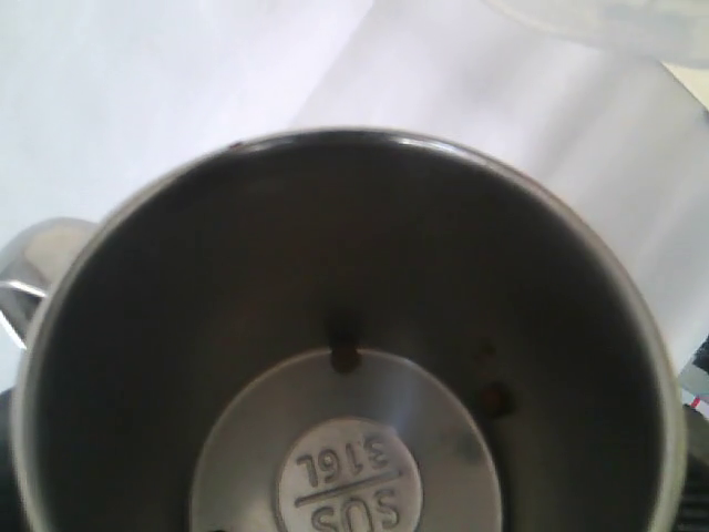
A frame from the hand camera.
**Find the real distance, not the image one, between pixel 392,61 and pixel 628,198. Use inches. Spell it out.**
nine inches

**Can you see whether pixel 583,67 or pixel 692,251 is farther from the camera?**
pixel 692,251

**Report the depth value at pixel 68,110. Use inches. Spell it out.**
fourteen inches

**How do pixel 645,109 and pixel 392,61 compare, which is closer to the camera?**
pixel 392,61

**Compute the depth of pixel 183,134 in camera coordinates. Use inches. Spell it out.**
fourteen inches

